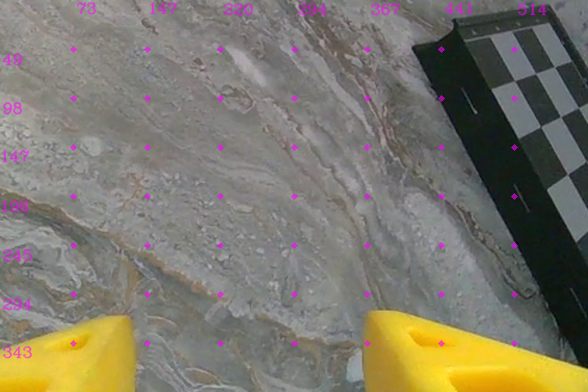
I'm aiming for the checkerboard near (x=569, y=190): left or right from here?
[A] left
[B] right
B
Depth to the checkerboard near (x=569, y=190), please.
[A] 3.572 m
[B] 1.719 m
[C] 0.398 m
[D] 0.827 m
C
